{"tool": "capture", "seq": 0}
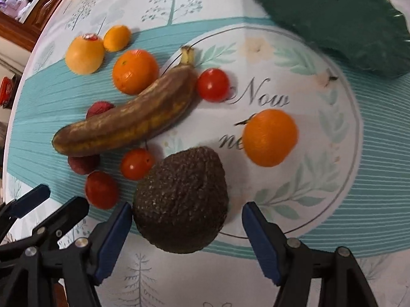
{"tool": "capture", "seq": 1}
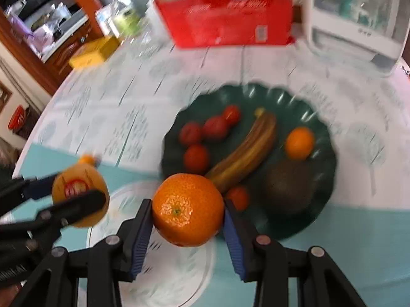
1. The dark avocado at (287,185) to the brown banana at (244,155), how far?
2.5 inches
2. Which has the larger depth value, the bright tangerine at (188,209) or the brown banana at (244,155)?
the brown banana
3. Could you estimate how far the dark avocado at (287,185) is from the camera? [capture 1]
6.6 inches
